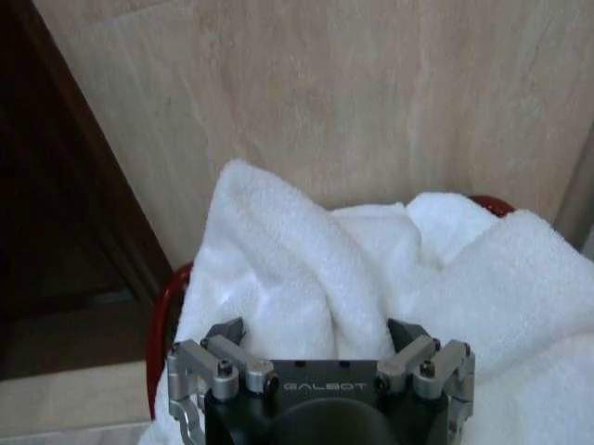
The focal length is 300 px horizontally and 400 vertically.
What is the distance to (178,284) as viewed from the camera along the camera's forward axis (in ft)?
1.061

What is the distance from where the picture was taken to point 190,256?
1.269 feet
